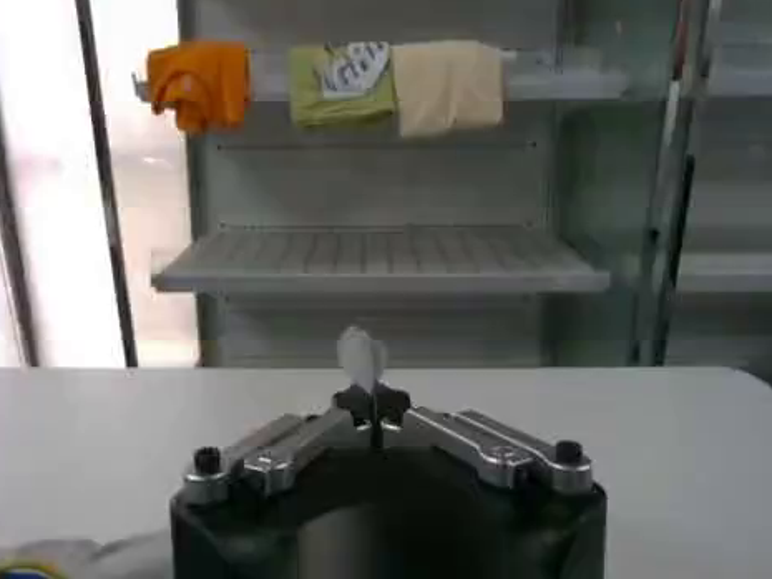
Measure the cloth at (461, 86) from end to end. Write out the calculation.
Physical size ≈ 18.6 cm
Edges: (397, 91), (501, 83)
Size in pixels = √((501 − 397)² + (91 − 83)²) = 104 px
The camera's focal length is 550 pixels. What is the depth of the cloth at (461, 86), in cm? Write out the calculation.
Depth = focal length × physical size / size in pixels = 550 × 18.6 / 104 = 98.4 cm
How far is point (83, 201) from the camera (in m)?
1.69
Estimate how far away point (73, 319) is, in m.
1.81
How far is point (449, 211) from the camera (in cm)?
141.6
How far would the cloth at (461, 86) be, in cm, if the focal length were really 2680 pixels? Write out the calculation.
Depth = focal length × physical size / size in pixels = 2680 × 18.6 / 104 = 479.3 cm
